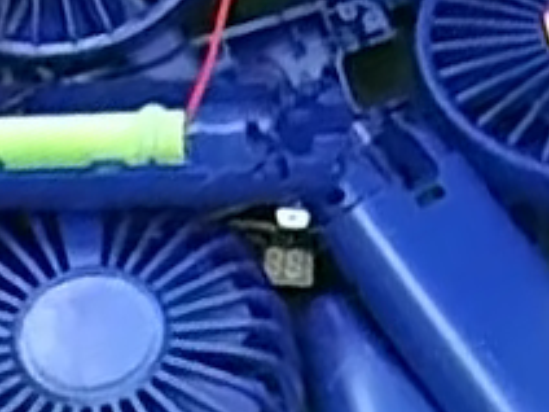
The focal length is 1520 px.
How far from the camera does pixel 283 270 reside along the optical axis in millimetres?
357

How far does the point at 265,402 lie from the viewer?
0.321 metres

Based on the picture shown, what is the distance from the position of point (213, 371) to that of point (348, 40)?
4.48 inches

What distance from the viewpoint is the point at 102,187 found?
32.4 centimetres

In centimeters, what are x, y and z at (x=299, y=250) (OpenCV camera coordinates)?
(0.6, 1.0, 36.1)

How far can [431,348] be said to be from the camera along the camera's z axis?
32.7 centimetres

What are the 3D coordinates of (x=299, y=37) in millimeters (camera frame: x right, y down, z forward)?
(6, -43, 393)

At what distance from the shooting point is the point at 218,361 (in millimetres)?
319

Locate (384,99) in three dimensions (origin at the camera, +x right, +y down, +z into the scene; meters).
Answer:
(0.028, -0.027, 0.391)

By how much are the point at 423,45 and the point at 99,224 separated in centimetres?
9.3

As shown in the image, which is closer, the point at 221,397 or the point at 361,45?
the point at 221,397

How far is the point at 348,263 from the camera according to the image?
334 mm

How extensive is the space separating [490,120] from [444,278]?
4.4 cm

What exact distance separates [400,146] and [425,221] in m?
0.035

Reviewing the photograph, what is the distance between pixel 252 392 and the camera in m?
0.319

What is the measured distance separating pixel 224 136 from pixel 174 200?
3.1 cm

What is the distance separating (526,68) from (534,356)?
0.237ft

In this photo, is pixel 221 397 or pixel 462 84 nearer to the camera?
pixel 221 397

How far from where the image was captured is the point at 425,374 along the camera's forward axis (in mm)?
327

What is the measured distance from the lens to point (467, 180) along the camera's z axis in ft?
1.129
